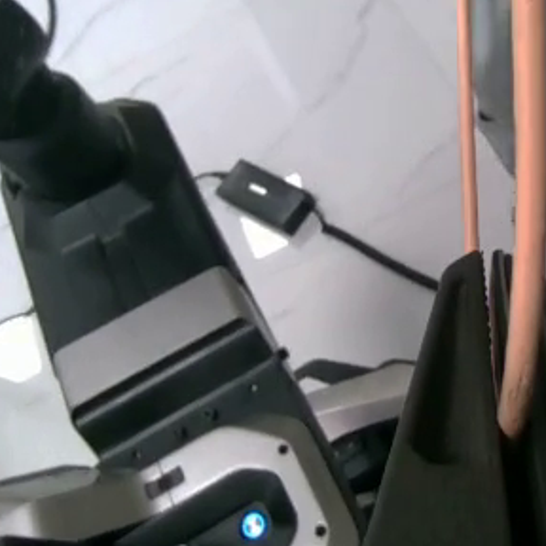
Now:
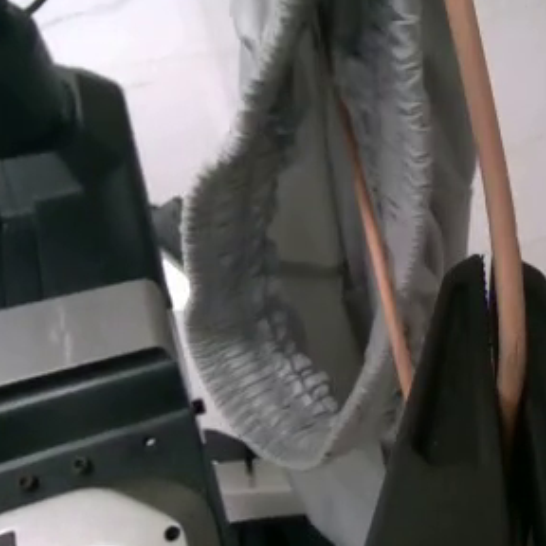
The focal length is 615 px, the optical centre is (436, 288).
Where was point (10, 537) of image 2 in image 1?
[178, 469]
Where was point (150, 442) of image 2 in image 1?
[254, 388]
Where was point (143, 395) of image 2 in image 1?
[239, 354]
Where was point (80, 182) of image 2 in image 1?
[149, 200]
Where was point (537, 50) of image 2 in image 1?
out of view
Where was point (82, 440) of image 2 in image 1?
[207, 395]
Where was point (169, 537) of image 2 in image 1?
[282, 452]
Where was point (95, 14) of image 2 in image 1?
[122, 3]
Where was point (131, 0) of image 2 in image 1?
out of view
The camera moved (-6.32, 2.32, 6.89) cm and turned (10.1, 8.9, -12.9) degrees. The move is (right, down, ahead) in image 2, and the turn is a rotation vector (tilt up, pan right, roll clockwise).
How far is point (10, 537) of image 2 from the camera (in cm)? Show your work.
Match in image 1: (178, 469)
Lens distortion: too large to triangulate
Depth ≈ 29.3 cm
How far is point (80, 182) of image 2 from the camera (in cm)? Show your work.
Match in image 1: (149, 200)
Lens distortion: small
With the camera's turn undone = (149, 200) rotated by (-10.1, -8.9, 12.9) degrees = (48, 228)
Shift in y = 228 - 182 = 46 px
Pixels from centre = 228 - 288 = -60 px
Depth = (focal length × move down - pixels from centre × move ahead) / shift = (615 × 2.32 - (-60) × 6.89) / 46 = (1426.8 - (-413.4)) / 46 = 1840.2 / 46 = 40.0 cm
